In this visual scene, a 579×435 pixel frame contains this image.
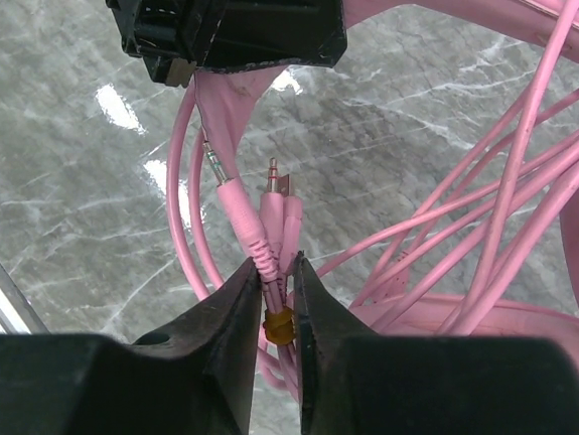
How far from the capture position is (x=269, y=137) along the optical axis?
30.6 centimetres

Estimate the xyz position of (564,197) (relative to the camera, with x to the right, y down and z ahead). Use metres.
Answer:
(0.073, -0.005, 0.104)

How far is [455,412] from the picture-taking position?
3.0cm

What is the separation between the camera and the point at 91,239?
0.319m

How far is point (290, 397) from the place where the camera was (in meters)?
0.315

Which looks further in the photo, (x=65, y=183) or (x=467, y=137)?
(x=65, y=183)

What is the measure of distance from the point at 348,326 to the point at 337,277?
228mm

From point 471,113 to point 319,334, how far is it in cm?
27.4

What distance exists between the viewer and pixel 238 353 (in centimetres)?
8.5

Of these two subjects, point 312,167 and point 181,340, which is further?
point 312,167

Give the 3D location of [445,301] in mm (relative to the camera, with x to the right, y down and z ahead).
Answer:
(73, 39, 185)

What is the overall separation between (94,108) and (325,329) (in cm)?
30.4

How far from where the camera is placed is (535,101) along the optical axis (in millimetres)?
109

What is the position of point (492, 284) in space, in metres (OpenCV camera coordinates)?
(0.056, 0.019, 0.109)

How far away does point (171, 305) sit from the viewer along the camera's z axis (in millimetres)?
317

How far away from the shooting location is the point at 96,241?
0.318 m

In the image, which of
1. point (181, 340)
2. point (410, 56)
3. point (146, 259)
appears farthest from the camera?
point (146, 259)

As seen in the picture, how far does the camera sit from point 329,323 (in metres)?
0.084

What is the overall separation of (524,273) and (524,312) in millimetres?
139

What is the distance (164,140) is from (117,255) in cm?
10.0

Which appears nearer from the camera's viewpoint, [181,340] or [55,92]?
[181,340]

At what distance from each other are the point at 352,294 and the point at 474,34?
21.6 cm

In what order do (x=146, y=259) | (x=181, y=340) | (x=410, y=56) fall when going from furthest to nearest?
1. (x=146, y=259)
2. (x=410, y=56)
3. (x=181, y=340)
